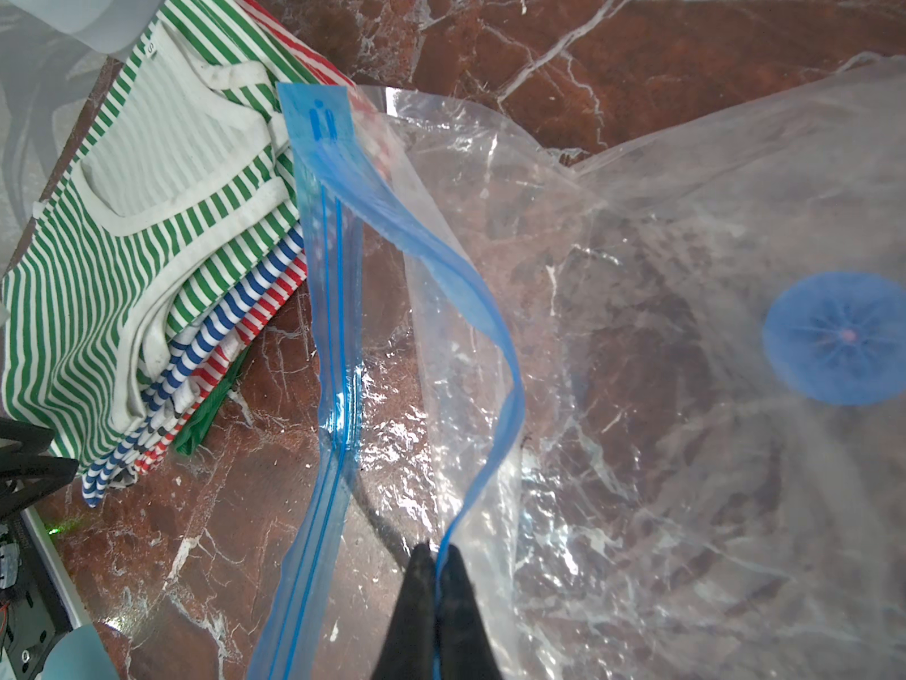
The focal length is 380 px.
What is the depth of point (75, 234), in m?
0.279
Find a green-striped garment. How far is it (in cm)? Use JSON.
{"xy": [170, 206], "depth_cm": 23.5}
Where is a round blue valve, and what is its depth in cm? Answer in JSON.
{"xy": [846, 331], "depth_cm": 16.3}
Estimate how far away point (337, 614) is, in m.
0.242
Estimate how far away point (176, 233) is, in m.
0.232
